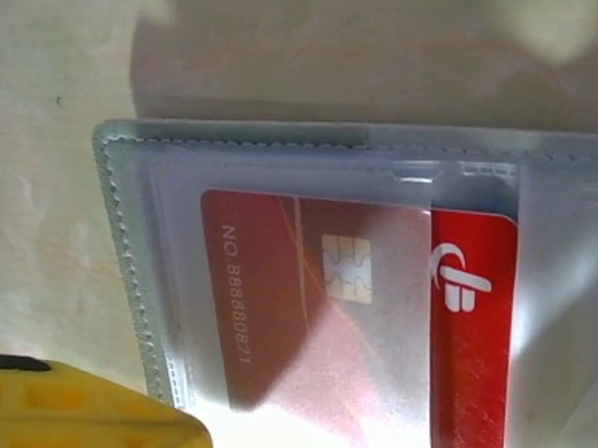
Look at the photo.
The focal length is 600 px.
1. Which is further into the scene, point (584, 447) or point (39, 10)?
point (39, 10)
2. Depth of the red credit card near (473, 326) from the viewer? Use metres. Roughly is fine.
0.09
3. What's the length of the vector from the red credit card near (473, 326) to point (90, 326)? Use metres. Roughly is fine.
0.11
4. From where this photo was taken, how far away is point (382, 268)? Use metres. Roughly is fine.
0.09
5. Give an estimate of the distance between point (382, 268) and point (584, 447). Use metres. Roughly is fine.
0.04
